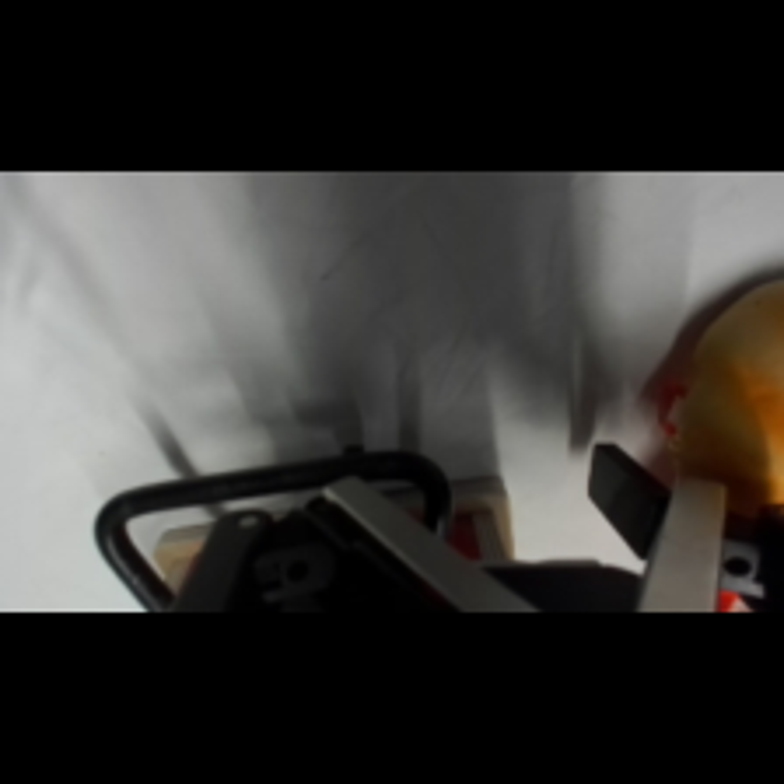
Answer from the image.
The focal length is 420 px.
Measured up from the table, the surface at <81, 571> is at zero centimetres.
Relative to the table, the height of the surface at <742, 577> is seven centimetres.
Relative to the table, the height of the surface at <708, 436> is three centimetres.
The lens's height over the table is fourteen centimetres.
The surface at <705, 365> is two centimetres above the table.
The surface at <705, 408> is three centimetres above the table.
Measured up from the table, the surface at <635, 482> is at five centimetres.
